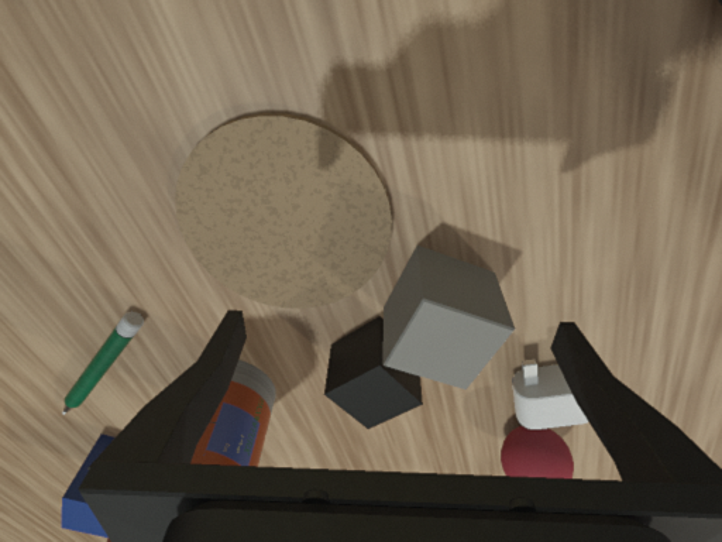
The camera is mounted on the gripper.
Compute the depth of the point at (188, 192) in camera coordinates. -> 18.0 centimetres
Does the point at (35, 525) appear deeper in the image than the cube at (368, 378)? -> yes
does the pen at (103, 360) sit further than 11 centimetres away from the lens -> yes
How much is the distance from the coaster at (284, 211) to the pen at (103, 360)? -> 13.9 centimetres
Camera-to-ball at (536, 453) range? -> 23.7 centimetres
